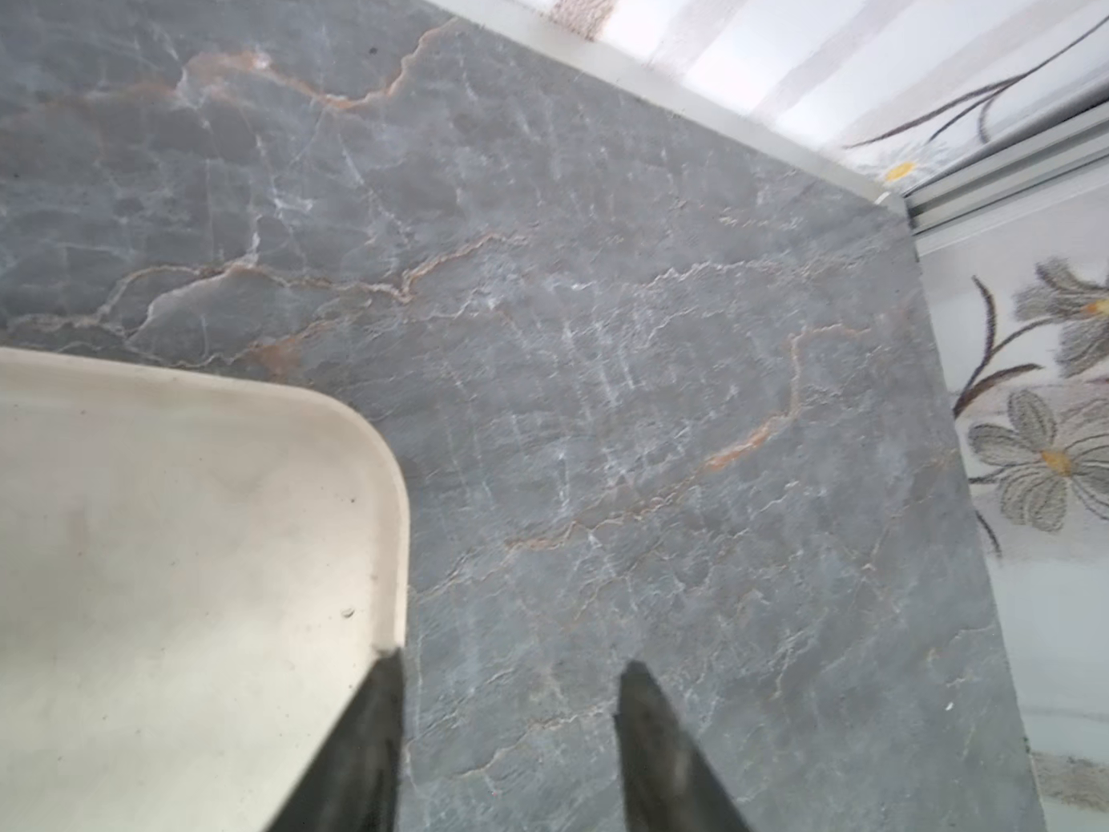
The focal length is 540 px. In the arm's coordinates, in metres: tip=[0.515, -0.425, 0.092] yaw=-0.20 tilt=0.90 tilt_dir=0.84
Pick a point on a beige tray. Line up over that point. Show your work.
Beige tray: at (58, 567)
Going straight down, the gripper lands at: (372, 635)
Error right in the picture ≈ -0.073 m
Error up in the picture ≈ 0.019 m
Picture right, in the arm's axes = (cos(yaw), sin(yaw)) = (cos(-0.20), sin(-0.20)) = (0.980, -0.199)
Picture up, in the arm's axes = (-sin(yaw), cos(yaw)) = (0.199, 0.980)
Move = error right · picture right + error up · picture up = -0.073 · (0.980, -0.199) + 0.019 · (0.199, 0.980) = (-0.068, 0.033) m
Target = tip + move = (0.515, -0.425) + (-0.068, 0.033) = (0.447, -0.392) m
Distance to move = √((-0.068)² + 0.033²) = 0.076 m
Lined up before moving (within 0.02 m)? 0.076 ≥ 0.02, so no
